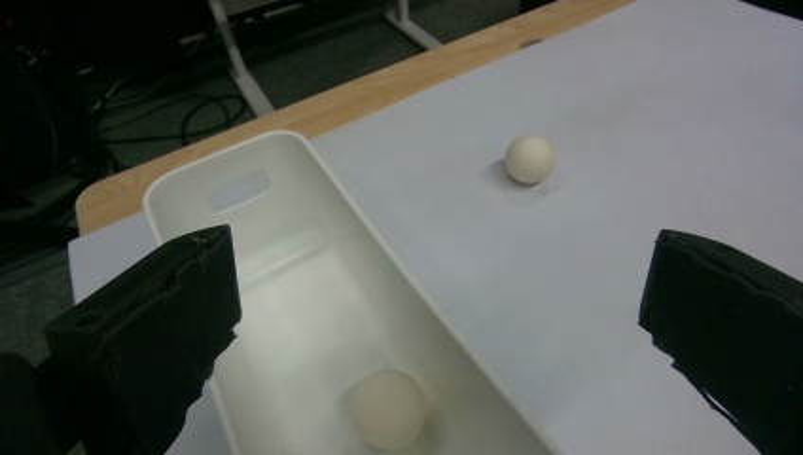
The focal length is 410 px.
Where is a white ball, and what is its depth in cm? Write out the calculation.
Pixel: (389, 395)
Edges: (355, 410), (425, 410)
Size in pixels = 425 − 355 = 70 px
Physical size ≈ 3.7 cm
Distance = focal length × physical size ÷ size in pixels = 410 × 3.7 ÷ 70 = 21.7 cm
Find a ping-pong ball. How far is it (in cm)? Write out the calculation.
Pixel: (531, 156)
Edges: (512, 177), (547, 142)
Size in pixels = √((547 − 512)² + (177 − 142)²) = 49 px
Physical size ≈ 3.8 cm
Distance = focal length × physical size ÷ size in pixels = 410 × 3.8 ÷ 49 = 31.8 cm
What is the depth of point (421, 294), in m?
0.179
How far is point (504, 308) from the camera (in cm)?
27.6
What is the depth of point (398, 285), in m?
0.203
